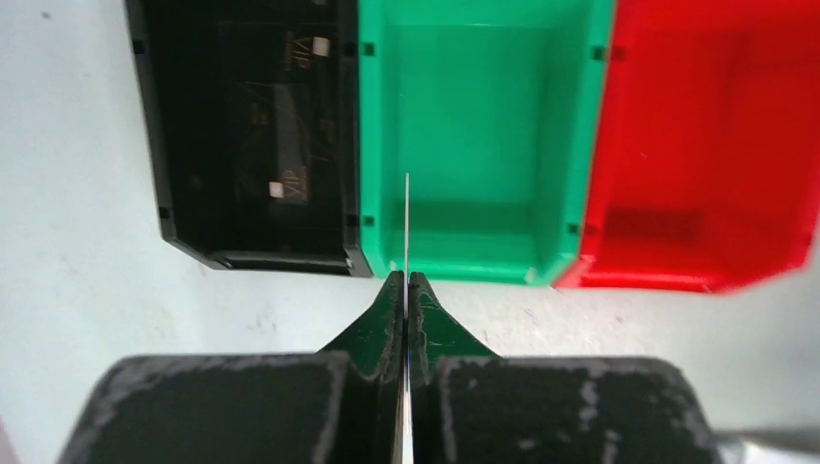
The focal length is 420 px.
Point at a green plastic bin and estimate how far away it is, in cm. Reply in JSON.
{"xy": [485, 68], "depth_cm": 27.7}
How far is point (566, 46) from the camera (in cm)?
23.3
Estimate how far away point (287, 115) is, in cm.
29.5
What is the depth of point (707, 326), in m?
0.32
